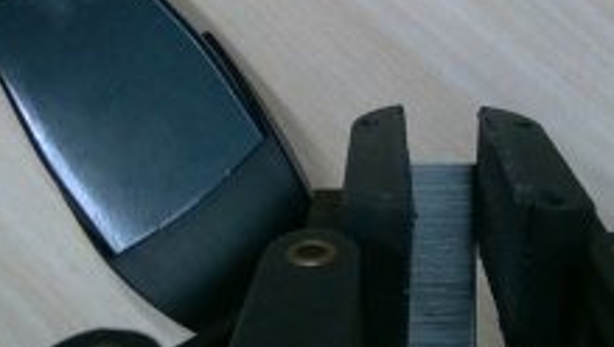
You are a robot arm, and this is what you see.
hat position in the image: No hat in this image
nearest pick (the staple strip, point (466, 121)): The staple strip
greater camera distance (point (231, 26), point (281, 292)): Point (231, 26)
